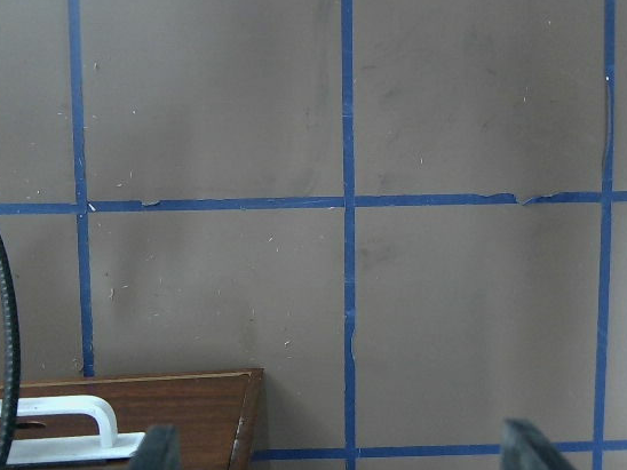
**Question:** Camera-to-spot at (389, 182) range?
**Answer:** 0.489 meters

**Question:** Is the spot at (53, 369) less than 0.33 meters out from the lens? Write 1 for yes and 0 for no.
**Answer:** 0

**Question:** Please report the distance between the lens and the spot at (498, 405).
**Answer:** 0.507 meters

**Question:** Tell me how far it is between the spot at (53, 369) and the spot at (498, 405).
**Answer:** 0.419 meters

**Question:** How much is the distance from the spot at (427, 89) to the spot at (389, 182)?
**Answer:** 0.089 meters

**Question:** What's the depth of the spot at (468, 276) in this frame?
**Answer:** 0.498 meters

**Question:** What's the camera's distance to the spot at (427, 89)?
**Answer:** 0.485 meters

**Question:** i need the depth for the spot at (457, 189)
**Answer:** 0.492 meters

